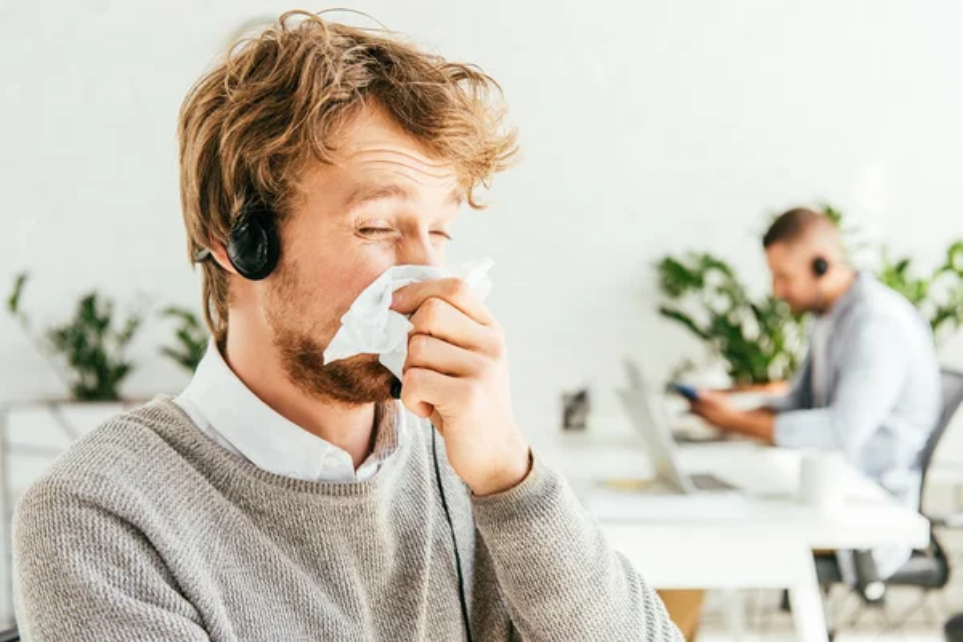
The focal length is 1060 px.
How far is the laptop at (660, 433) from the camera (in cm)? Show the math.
Edge pixels: (624, 361), (729, 491)
Real size: about 36.2 cm
Size in the image = sqrt((729 - 624)^2 + (491 - 361)^2) = 167 px
Distance from the camera = focal length * real size / size in the image = 1060 * 36.2 / 167 = 229.8 cm
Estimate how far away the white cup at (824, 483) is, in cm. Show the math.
Edge pixels: (822, 452), (822, 507)
Real size: about 11.1 cm
Size in the image = 507 - 452 = 55 px
Distance from the camera = focal length * real size / size in the image = 1060 * 11.1 / 55 = 213.9 cm
